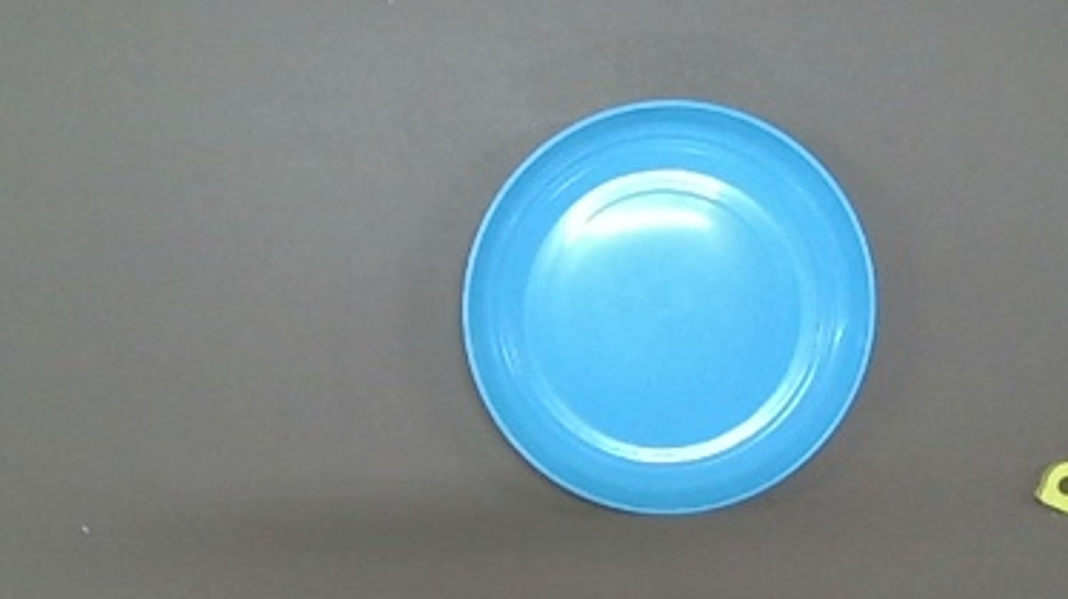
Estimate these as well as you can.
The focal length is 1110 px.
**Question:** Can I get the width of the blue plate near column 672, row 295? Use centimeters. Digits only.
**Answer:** 19.8

